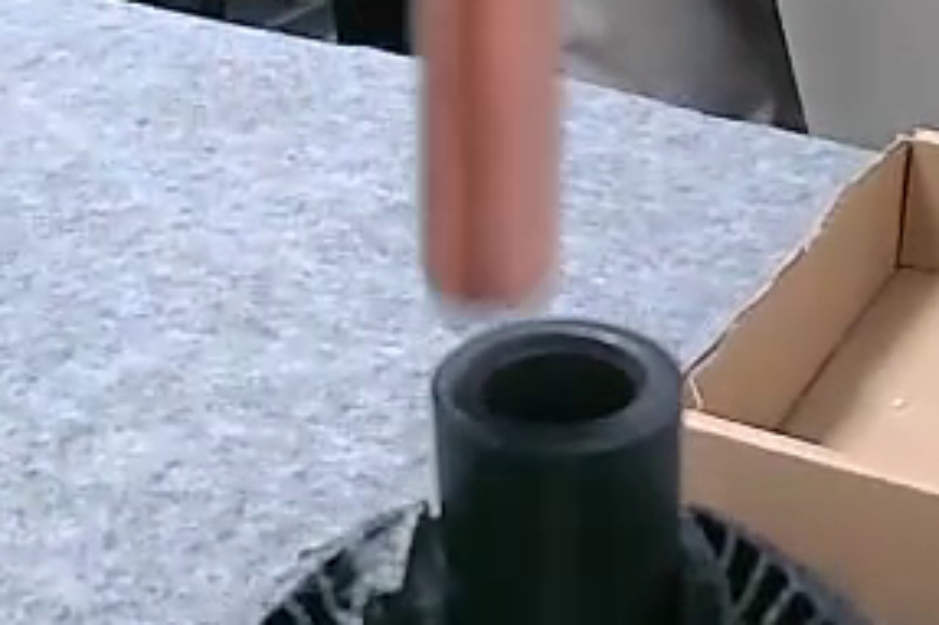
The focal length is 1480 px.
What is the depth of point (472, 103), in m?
0.092
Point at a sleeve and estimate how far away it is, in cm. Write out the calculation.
Pixel: (554, 436)
Opposite edges: (446, 562), (678, 562)
Size in pixels = 678 - 446 = 232 px
True size ≈ 1.9 cm
Depth = focal length · true size / size in pixels = 1480 · 1.9 / 232 = 12.1 cm
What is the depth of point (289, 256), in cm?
44.0
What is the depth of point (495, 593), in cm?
11.7
